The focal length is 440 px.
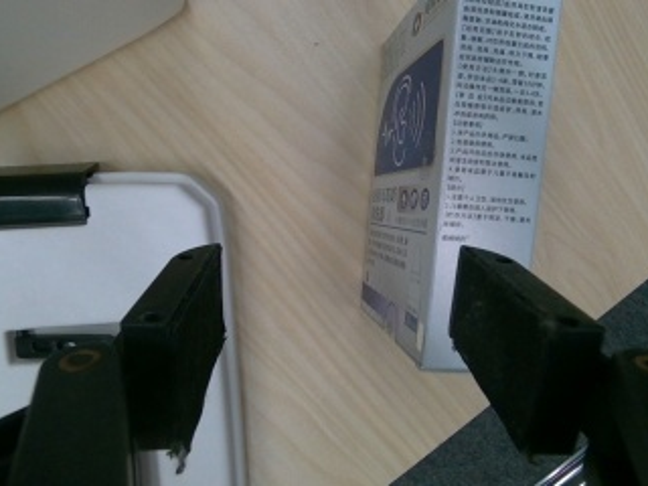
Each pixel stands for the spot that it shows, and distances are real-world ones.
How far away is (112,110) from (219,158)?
55 mm

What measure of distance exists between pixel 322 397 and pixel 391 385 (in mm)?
38

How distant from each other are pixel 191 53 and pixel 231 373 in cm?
15.6

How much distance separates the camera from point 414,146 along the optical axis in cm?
16.7

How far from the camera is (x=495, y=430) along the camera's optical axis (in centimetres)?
95.5

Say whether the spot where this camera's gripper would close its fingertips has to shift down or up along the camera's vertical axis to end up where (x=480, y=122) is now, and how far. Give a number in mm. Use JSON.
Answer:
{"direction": "up", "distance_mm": 47}

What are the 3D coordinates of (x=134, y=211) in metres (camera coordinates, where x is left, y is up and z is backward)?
(0.081, 0.013, -0.183)

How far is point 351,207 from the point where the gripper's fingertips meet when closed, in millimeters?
118

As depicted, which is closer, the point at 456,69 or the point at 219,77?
the point at 456,69

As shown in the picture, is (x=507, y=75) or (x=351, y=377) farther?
(x=351, y=377)

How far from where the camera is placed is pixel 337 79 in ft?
0.718

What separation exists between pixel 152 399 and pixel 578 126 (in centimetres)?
25.1

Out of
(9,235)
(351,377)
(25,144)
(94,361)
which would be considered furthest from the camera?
(351,377)

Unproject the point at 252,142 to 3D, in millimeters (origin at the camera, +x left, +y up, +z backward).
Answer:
(36, 49, -215)

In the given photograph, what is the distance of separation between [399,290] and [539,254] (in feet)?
0.372

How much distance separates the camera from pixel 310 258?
0.226 meters

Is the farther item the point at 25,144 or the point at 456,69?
the point at 25,144

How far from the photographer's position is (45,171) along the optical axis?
0.606ft

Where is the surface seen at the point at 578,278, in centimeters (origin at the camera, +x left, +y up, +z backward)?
(-13.9, -1.9, -25.0)

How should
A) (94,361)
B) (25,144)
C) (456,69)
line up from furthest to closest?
(25,144) → (456,69) → (94,361)

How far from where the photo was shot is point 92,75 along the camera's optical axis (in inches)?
7.86

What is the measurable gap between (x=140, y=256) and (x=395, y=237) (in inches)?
4.29

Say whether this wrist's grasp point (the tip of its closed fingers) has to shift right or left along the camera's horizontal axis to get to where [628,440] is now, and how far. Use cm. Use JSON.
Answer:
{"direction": "right", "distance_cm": 3.8}

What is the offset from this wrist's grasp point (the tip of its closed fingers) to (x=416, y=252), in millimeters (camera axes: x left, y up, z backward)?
(-31, 5, -46)

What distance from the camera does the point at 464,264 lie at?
0.099 metres

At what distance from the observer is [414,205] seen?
16.4 centimetres

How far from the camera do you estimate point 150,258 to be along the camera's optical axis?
186mm
